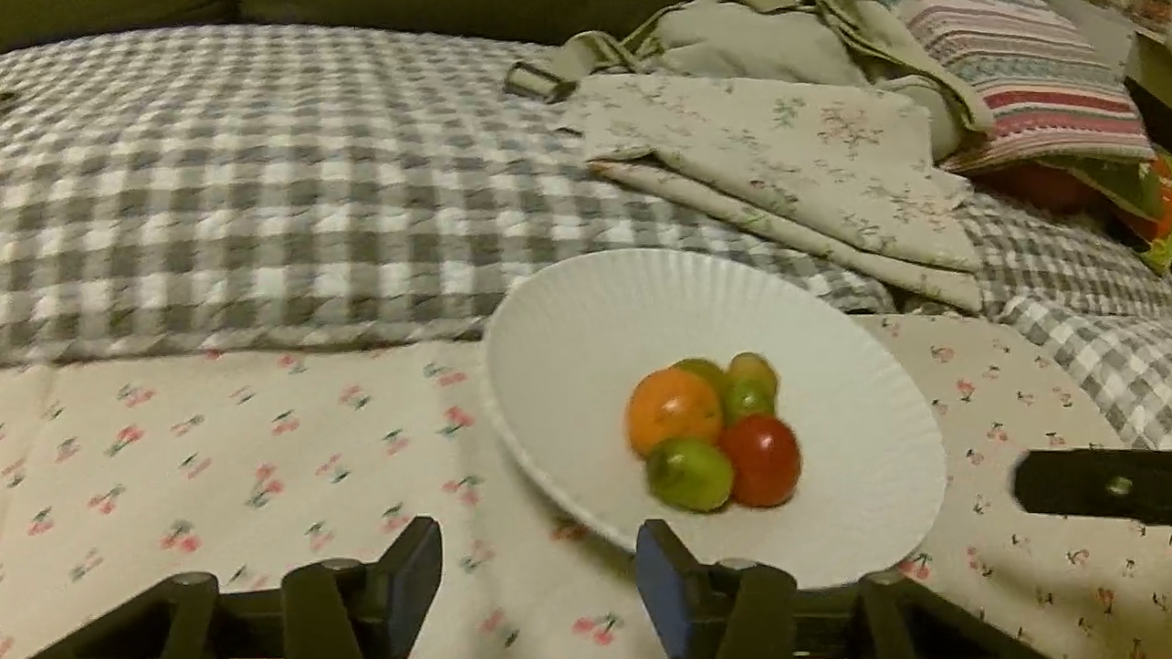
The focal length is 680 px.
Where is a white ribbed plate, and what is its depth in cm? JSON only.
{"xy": [586, 326], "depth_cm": 32.8}
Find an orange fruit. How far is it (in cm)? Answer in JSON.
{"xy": [673, 404], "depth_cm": 27.0}
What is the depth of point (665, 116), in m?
0.488
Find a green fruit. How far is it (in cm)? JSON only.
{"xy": [687, 475], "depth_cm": 24.6}
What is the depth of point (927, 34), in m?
0.537
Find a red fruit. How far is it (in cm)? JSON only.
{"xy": [758, 445], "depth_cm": 25.8}
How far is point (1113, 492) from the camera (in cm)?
17.8
